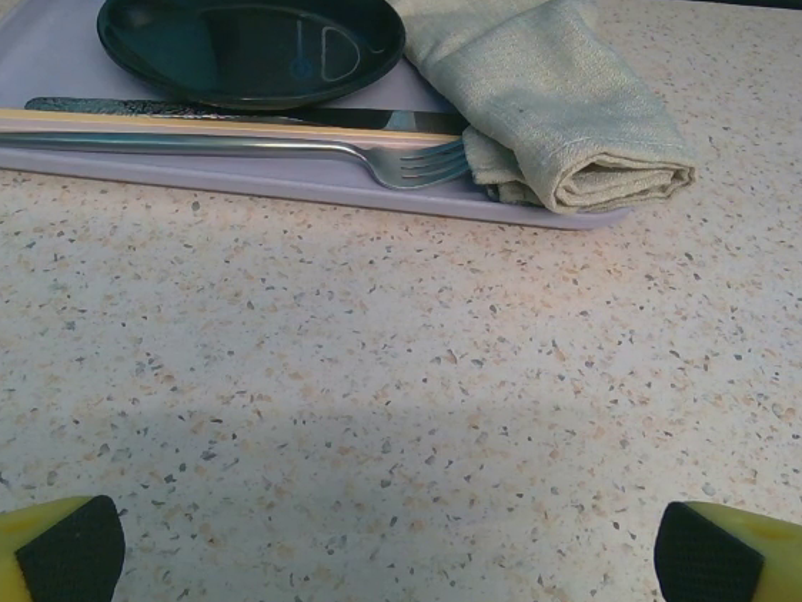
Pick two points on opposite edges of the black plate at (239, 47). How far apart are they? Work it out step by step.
Physical size ≈ 13.9 cm
Edge pixels: (104, 47), (403, 47)
Apparent size = 403 − 104 = 299 px
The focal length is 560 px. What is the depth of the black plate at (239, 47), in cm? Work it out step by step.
Depth = focal length × physical size ÷ apparent size = 560 × 13.9 ÷ 299 = 26.0 cm
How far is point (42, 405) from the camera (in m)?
0.17
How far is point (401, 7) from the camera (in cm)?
31.8
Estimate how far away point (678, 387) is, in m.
0.20
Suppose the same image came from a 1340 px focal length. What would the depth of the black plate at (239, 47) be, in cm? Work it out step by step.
Depth = focal length × physical size ÷ apparent size = 1340 × 13.9 ÷ 299 = 62.3 cm
